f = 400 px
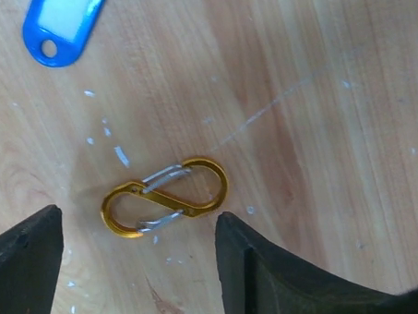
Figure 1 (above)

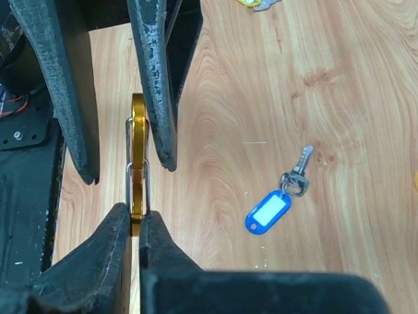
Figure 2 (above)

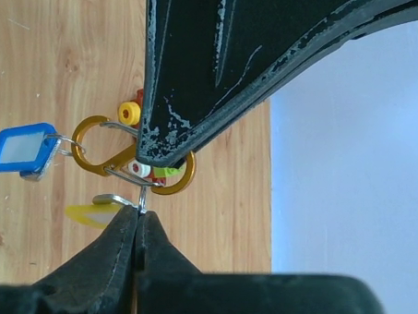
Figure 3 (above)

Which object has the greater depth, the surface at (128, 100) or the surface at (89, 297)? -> The surface at (128, 100).
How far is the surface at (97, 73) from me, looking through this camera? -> About 17.5 inches.
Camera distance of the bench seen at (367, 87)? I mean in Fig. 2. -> About 16.3 inches.
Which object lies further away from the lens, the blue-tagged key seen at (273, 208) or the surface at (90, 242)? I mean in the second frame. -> The blue-tagged key seen at (273, 208).
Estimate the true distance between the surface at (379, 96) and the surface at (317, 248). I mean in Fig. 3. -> About 10.5 inches.
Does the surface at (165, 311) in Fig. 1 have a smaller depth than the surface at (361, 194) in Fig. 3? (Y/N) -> Y.
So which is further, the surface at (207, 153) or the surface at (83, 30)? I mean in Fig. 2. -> The surface at (207, 153).
